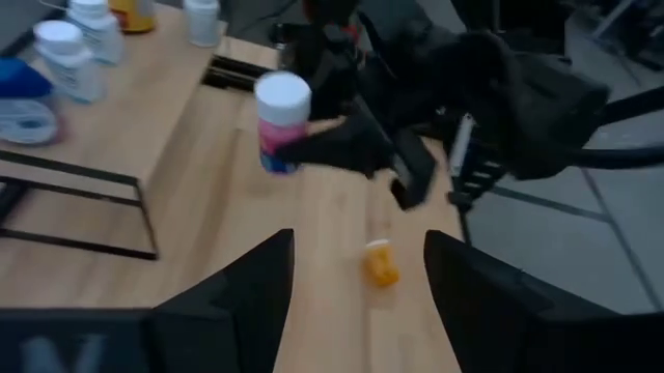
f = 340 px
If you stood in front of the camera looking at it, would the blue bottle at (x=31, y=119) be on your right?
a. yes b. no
a.

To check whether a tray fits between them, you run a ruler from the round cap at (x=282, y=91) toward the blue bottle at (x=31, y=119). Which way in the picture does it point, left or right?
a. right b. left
b.

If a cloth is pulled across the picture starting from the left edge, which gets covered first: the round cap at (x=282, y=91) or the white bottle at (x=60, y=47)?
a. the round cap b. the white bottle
b.

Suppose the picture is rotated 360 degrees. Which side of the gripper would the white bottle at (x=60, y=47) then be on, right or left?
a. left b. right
a.

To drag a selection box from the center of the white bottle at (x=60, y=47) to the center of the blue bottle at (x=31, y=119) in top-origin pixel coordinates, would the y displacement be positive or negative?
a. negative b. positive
b.

